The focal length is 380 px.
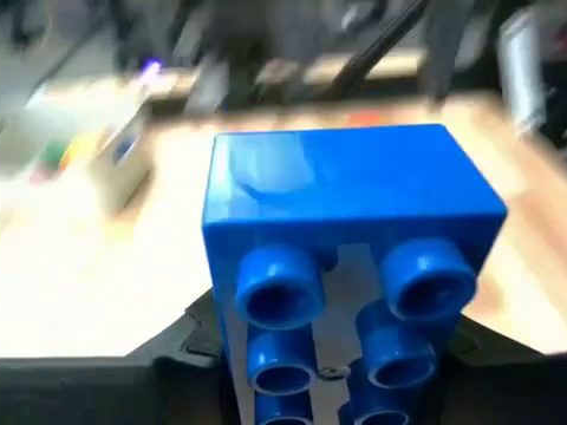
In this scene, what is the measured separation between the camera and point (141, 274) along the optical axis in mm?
357

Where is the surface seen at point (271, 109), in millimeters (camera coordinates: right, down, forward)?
(-20, -158, 587)

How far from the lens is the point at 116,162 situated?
1.310ft

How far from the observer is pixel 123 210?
0.431m

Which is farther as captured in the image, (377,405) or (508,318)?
(508,318)

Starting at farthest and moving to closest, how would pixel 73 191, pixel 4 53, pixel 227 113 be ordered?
pixel 4 53
pixel 227 113
pixel 73 191

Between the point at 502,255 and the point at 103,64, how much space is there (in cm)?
357.9

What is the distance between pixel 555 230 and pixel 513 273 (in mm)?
80

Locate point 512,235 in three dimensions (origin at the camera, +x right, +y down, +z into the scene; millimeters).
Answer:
(218, 22, 371)

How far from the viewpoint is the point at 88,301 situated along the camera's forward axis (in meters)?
0.335

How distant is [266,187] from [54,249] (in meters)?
0.415

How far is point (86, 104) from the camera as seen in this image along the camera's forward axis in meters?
0.465

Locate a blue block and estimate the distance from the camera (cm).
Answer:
(349,237), 4.8 cm

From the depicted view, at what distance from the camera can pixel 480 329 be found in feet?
0.222

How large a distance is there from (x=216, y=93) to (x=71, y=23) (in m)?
3.914

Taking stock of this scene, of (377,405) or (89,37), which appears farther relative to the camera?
(89,37)

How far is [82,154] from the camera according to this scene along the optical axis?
1.611 feet

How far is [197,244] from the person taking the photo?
383 millimetres
